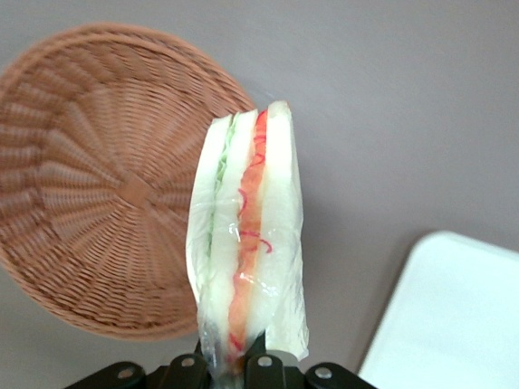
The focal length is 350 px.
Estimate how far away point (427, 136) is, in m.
0.35
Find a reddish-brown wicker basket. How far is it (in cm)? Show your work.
Pixel: (89, 181)
Edges: (60, 318), (137, 28)
Apparent size = sqrt((137 - 60)^2 + (318 - 28)^2) = 300 px
Actual size: about 28.6 cm
Depth = focal length * actual size / apparent size = 350 * 28.6 / 300 = 33.4 cm
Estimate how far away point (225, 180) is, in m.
0.16
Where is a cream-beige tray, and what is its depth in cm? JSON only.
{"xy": [478, 345], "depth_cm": 39.6}
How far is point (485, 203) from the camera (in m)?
0.36
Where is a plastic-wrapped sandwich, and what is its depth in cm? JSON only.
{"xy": [247, 241], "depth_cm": 14.3}
